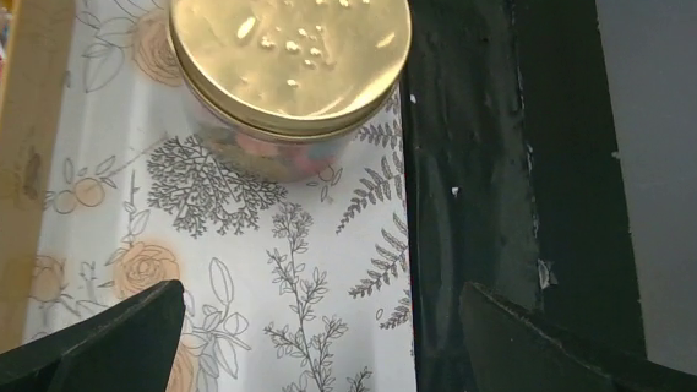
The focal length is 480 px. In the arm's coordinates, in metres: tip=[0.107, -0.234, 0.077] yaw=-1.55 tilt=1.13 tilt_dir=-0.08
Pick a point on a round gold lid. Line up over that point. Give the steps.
Round gold lid: pixel (289, 30)
Spot straight below the gripper: (295, 311)
Error right in the picture ≈ -0.013 m
Error up in the picture ≈ 0.086 m
Picture right, in the arm's axes = (cos(yaw), sin(yaw)) = (cos(-1.55), sin(-1.55)) = (0.021, -1.000)
Picture up, in the arm's axes = (-sin(yaw), cos(yaw)) = (1.000, 0.021)
Move = error right × picture right + error up × picture up = -0.013 × (0.021, -1.000) + 0.086 × (1.000, 0.021) = (0.086, 0.015) m
Target = tip + move = (0.107, -0.234) + (0.086, 0.015) = (0.193, -0.219) m
Distance to move = √(0.086² + 0.015²) = 0.087 m
Lined up before moving (within 0.02 m)? 0.087 ≥ 0.02, so no
